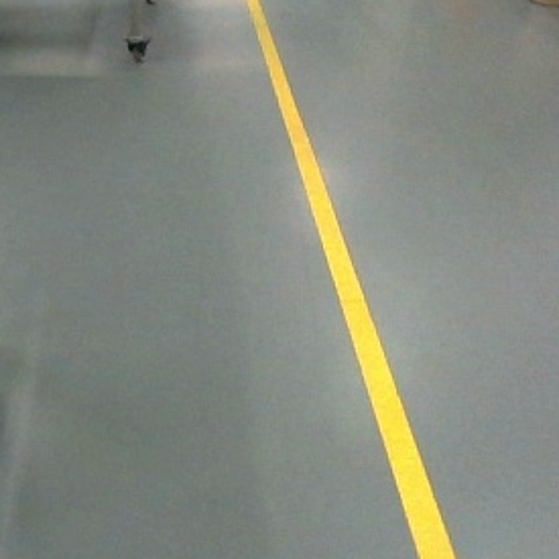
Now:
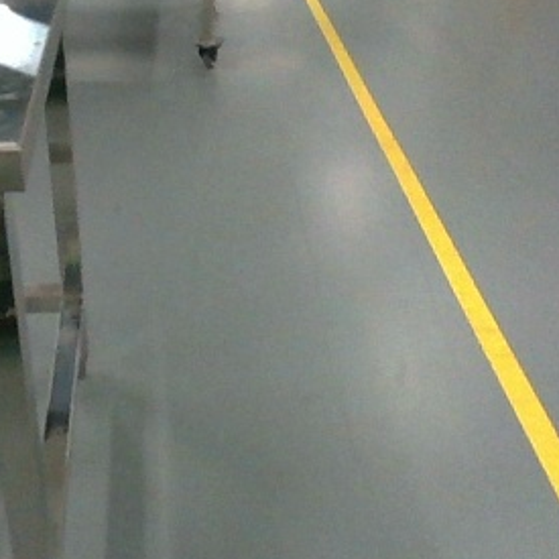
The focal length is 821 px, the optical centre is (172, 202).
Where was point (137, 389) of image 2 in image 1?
[12, 353]
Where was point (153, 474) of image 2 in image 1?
[12, 427]
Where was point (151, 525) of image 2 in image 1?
[2, 471]
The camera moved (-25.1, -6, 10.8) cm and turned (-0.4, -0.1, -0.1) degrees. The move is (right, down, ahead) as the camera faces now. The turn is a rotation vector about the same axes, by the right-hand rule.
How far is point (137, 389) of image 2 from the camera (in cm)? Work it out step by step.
Same point in image 1: (12, 353)
Lens distortion: small
Corrected for the turn = (12, 353) rotated by (0.4, 0.1, 0.1) degrees = (13, 347)
Disparity in x = 13 - 137 = -124 px
Pixels from centre = 13 - 172 = -159 px
Depth = (focal length × move right - pixels from centre × move ahead) / disparity = (821 × (-25.1) - (-159) × 10.8) / (-124) = (-20607.1 - (-1717.2)) / (-124) = -18889.9 / (-124) = 152.3 cm
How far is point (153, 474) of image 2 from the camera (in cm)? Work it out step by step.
Same point in image 1: (12, 427)
Lens distortion: small
Corrected for the turn = (12, 427) rotated by (0.4, 0.1, 0.1) degrees = (13, 420)
Disparity in x = 13 - 153 = -140 px
Pixels from centre = 13 - 172 = -159 px
Depth = (focal length × move right - pixels from centre × move ahead) / disparity = (821 × (-25.1) - (-159) × 10.8) / (-140) = (-20607.1 - (-1717.2)) / (-140) = -18889.9 / (-140) = 134.9 cm
